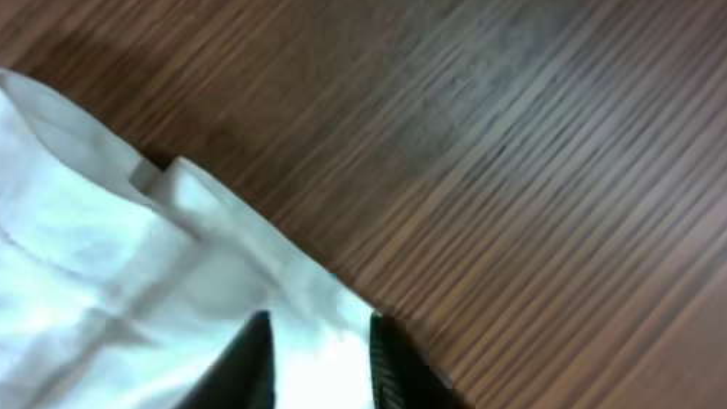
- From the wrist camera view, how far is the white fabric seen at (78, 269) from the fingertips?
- about 0.060 metres
